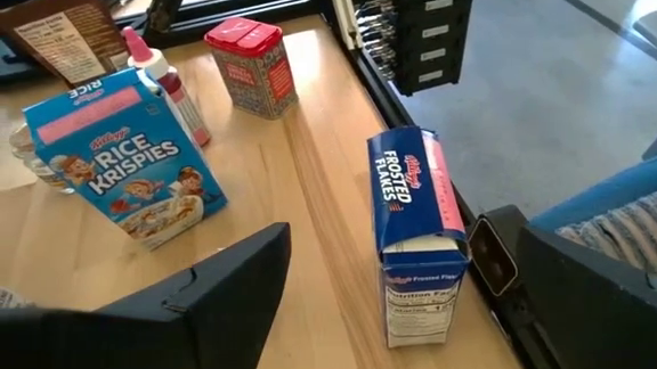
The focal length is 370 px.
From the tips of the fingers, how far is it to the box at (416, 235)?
About 4.1 centimetres.

